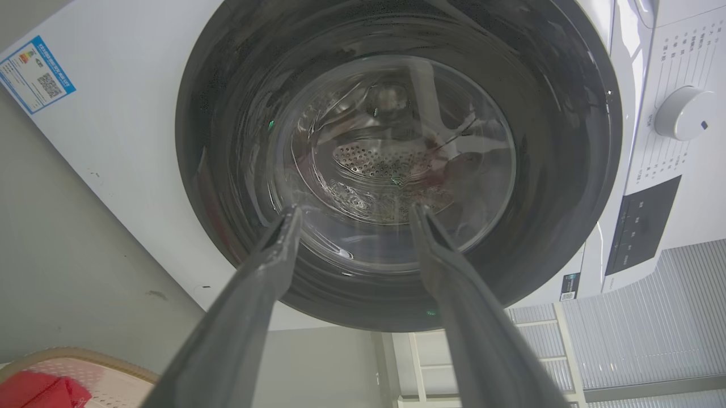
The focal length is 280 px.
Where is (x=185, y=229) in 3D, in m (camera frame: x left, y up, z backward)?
(0.293, -0.057, -0.461)

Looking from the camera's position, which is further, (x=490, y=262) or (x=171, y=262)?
(x=171, y=262)

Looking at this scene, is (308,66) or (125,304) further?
(125,304)

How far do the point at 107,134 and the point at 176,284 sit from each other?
0.34 metres

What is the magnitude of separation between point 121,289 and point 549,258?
67.6 cm

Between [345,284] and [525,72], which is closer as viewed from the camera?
[525,72]

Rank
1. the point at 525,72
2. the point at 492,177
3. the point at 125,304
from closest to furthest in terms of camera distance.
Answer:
the point at 525,72
the point at 492,177
the point at 125,304

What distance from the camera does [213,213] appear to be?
37.4 centimetres

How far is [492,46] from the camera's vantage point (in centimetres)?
25.0

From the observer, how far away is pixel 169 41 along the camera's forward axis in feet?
0.98

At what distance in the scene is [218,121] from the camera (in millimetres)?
310

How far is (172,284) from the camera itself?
1.872 feet

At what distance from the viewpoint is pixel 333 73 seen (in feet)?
0.99

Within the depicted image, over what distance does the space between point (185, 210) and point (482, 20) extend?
46.5cm

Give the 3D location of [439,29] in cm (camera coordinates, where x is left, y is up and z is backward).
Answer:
(-7.1, 15.2, -25.2)

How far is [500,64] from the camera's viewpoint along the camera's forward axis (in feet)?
0.85

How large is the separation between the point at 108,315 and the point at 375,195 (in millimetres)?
488

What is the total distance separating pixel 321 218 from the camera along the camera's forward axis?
0.44 m

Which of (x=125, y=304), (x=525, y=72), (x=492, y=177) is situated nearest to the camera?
(x=525, y=72)

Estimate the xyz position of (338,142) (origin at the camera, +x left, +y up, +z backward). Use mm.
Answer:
(31, 75, -393)

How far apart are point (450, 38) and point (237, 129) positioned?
0.24 m

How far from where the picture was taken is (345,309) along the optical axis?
0.44m

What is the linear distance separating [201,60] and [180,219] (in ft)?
0.92
